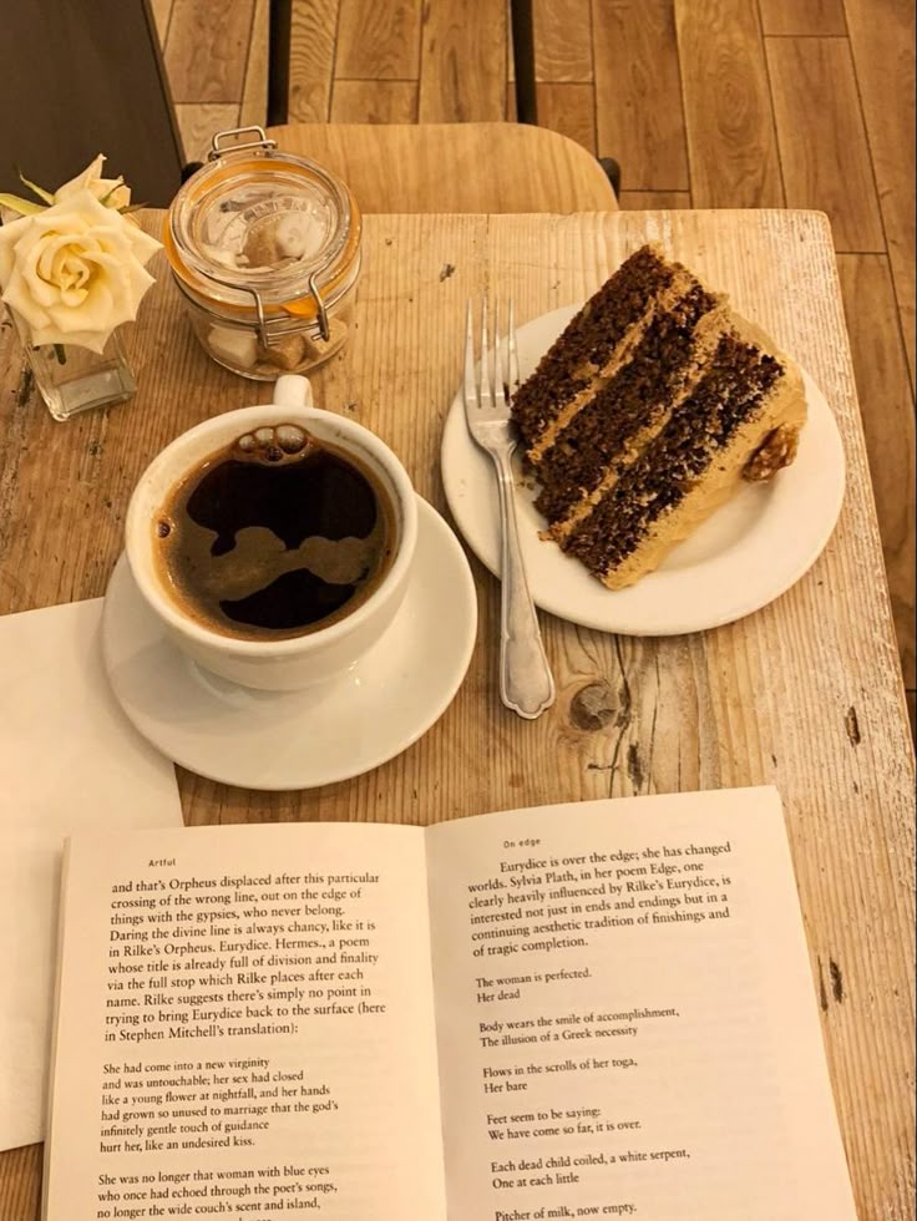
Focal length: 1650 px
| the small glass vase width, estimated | 0.049 m. |
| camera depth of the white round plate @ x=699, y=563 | 0.677 m. |
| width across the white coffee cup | 0.108 m. |
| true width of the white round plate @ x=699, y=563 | 0.155 m. |
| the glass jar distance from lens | 0.707 m. |
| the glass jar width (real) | 0.106 m. |
